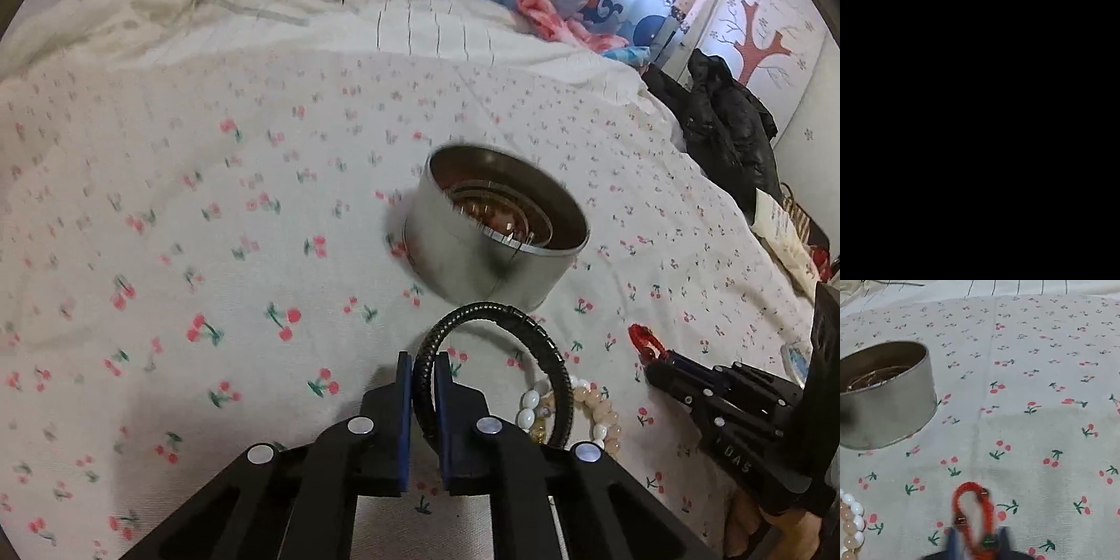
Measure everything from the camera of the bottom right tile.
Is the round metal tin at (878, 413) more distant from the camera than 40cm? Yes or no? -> No.
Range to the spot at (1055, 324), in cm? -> 33.0cm.
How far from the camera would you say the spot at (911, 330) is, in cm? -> 35.6cm.
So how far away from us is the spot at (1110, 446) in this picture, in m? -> 0.149m.
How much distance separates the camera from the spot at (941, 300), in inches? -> 18.7in.
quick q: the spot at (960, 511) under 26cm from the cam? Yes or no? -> Yes.
